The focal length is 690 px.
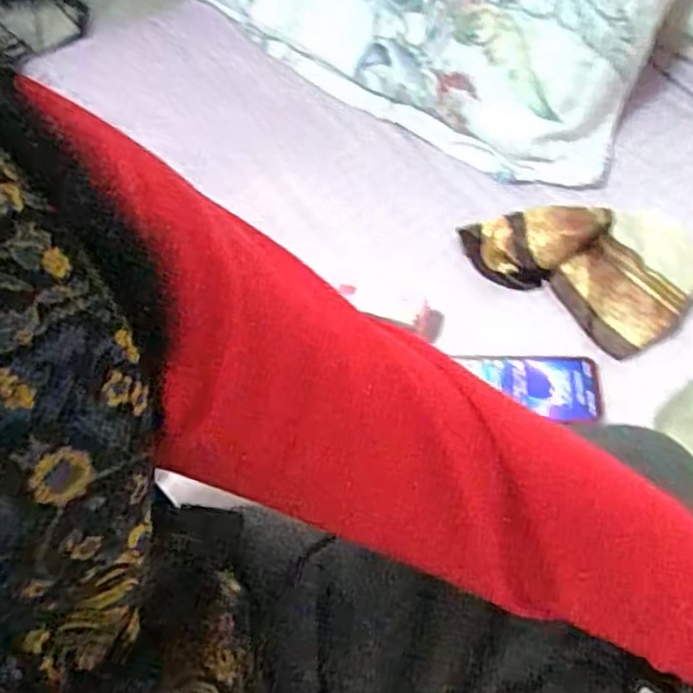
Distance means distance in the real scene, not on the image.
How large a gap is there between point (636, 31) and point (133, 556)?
2.542 feet

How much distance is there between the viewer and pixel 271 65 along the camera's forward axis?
1001 mm

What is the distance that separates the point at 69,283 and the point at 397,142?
774 millimetres

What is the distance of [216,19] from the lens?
1.066 meters

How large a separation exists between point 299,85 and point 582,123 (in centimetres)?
39.8

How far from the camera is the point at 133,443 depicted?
0.197 metres

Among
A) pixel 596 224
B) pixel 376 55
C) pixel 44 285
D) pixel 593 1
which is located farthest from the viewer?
pixel 376 55

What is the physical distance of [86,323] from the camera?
0.577ft

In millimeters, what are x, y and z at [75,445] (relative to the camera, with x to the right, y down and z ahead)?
(-64, 24, 179)

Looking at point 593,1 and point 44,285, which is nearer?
point 44,285

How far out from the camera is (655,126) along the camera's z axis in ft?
2.611

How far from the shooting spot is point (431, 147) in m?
0.866

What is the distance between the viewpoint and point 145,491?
0.214 meters

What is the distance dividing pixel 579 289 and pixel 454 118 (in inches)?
11.57

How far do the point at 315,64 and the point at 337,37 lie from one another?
0.213ft

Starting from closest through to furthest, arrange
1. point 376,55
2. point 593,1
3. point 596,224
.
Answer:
point 596,224, point 593,1, point 376,55

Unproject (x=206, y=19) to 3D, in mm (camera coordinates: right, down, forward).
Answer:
(-202, -492, 1071)

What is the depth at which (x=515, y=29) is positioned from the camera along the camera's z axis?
0.785 metres

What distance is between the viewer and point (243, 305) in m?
0.233

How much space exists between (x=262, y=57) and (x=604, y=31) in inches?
19.07

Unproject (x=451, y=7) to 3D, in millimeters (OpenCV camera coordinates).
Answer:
(137, -430, 859)

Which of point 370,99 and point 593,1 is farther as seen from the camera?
point 370,99
